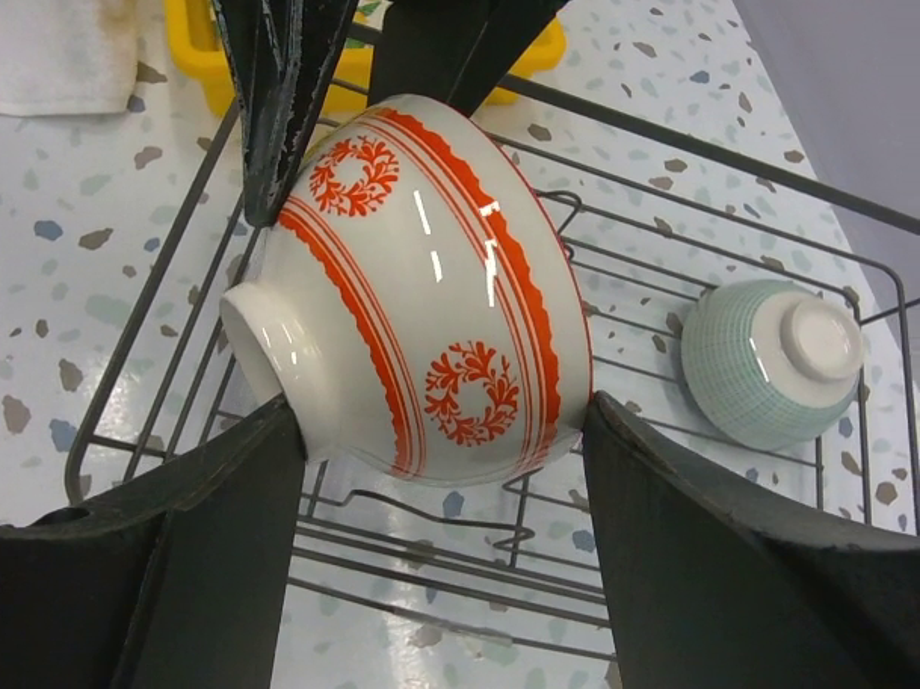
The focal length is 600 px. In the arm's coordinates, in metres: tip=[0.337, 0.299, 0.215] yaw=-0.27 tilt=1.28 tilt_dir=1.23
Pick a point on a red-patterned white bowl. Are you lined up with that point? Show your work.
Red-patterned white bowl: pixel (411, 315)
Going straight down, the gripper lands at: (443, 407)
Gap right in the picture ≈ -0.013 m
Gap up in the picture ≈ 0.011 m
Picture right, in the arm's axes = (cos(yaw), sin(yaw)) = (cos(-0.27), sin(-0.27)) = (0.964, -0.267)
Picture up, in the arm's axes = (-sin(yaw), cos(yaw)) = (0.267, 0.964)
Move = gap right * picture right + gap up * picture up = -0.013 * (0.964, -0.267) + 0.011 * (0.267, 0.964) = (-0.010, 0.014) m
Goal = tip + move = (0.337, 0.299) + (-0.010, 0.014) = (0.327, 0.313) m
Length of the move = sqrt((-0.010)^2 + 0.014^2) = 0.017 m
Lined up (within 0.02 m)? 0.017 < 0.02, so yes
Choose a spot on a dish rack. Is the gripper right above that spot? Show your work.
Dish rack: pixel (370, 526)
Going straight down, the gripper lands at: (443, 407)
Gap right in the picture ≈ 0.003 m
Gap up in the picture ≈ -0.013 m
Picture right, in the arm's axes = (cos(yaw), sin(yaw)) = (cos(-0.27), sin(-0.27)) = (0.964, -0.267)
Picture up, in the arm's axes = (-sin(yaw), cos(yaw)) = (0.267, 0.964)
Move = gap right * picture right + gap up * picture up = 0.003 * (0.964, -0.267) + (-0.013) * (0.267, 0.964) = (-0.001, -0.013) m
Goal = tip + move = (0.337, 0.299) + (-0.001, -0.013) = (0.336, 0.286) m
Length of the move = sqrt((-0.001)^2 + (-0.013)^2) = 0.013 m
Lined up (within 0.02 m)? 0.013 < 0.02, so yes
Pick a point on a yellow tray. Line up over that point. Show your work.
Yellow tray: pixel (192, 38)
Going straight down, the gripper lands at: (443, 407)
Gap right in the picture ≈ -0.120 m
Gap up in the picture ≈ 0.249 m
Picture right, in the arm's axes = (cos(yaw), sin(yaw)) = (cos(-0.27), sin(-0.27)) = (0.964, -0.267)
Picture up, in the arm's axes = (-sin(yaw), cos(yaw)) = (0.267, 0.964)
Move = gap right * picture right + gap up * picture up = -0.120 * (0.964, -0.267) + 0.249 * (0.267, 0.964) = (-0.049, 0.272) m
Goal = tip + move = (0.337, 0.299) + (-0.049, 0.272) = (0.288, 0.571) m
Length of the move = sqrt((-0.049)^2 + 0.272^2) = 0.276 m
Lined up already (within 0.02 m)? 0.276 >= 0.02, so no
